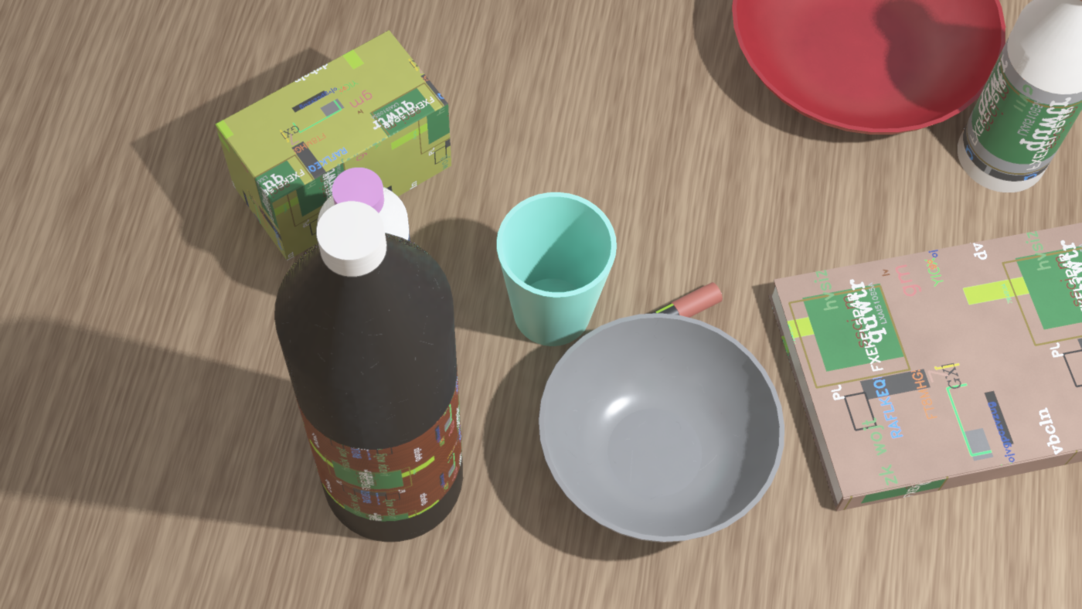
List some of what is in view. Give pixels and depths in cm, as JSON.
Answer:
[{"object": "battery", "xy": [693, 301], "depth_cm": 101.2}, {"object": "bowl", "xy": [872, 57], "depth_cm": 111.6}]

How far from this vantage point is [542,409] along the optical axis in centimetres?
93.5

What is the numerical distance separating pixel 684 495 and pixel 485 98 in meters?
0.324

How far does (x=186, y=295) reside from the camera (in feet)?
3.350

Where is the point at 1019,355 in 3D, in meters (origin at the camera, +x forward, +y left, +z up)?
(0.990, -0.306, -0.032)

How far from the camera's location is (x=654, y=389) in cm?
99.1

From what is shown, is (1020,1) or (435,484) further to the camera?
(1020,1)

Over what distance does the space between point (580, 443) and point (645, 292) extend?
0.123 m

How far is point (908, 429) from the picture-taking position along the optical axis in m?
0.965

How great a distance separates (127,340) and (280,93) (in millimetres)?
188

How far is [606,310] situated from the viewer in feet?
3.358

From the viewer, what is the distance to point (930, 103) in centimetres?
108.6

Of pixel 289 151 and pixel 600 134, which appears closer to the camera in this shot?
pixel 289 151

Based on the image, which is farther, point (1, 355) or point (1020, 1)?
point (1020, 1)

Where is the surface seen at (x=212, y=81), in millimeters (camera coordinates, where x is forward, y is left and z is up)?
(1098, 234, 158)

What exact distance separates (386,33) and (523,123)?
0.122 meters

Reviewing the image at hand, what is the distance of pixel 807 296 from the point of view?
1005mm

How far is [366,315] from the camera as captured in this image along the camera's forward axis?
2.349ft
